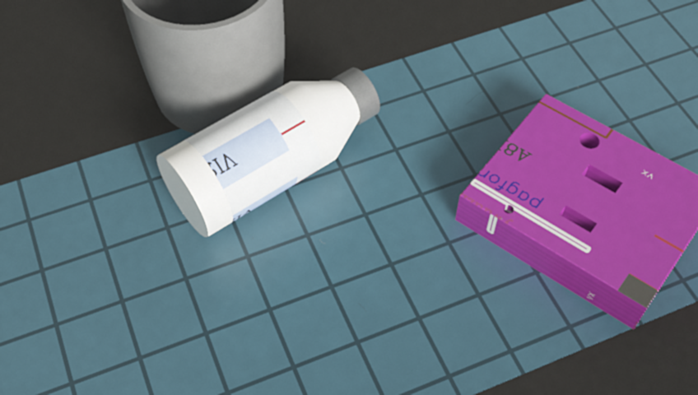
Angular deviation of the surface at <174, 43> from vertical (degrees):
0 degrees
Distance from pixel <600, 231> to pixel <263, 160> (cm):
18cm
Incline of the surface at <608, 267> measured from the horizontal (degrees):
0 degrees
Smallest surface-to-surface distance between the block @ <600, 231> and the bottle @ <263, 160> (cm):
7cm
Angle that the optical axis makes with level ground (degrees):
56 degrees
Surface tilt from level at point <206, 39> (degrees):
90 degrees
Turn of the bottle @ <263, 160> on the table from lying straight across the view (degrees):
37 degrees
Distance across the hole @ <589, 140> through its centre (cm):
1cm
